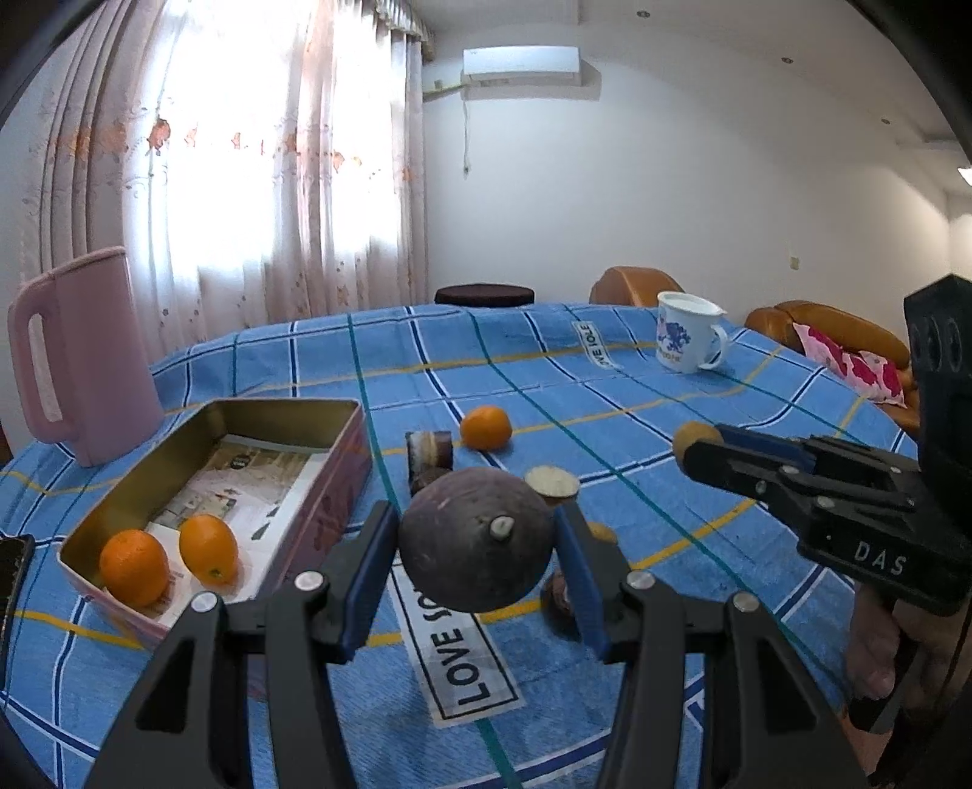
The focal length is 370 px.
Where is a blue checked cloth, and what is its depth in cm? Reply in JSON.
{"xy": [602, 417], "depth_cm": 33.3}
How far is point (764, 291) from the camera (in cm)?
206.0
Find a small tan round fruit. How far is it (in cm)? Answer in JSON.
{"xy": [693, 431], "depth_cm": 14.7}
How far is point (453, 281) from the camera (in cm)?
256.3
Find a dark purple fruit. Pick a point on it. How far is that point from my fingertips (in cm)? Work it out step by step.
Where the fingertips would meet: pixel (475, 511), depth ≈ 13.1 cm
Dark purple fruit: pixel (474, 535), depth ≈ 9.6 cm
Forward = object depth - fingertip depth = 9.6 - 13.1 = -3.5 cm
Right of the fingertips ≈ 0.0 cm
Down from the fingertips ≈ -0.2 cm
Total distance = sqrt(forward^2 + right^2 + down^2) = sqrt((-3.5)^2 + 0.0^2 + (-0.2)^2) = 3.5 cm
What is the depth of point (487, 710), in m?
0.11
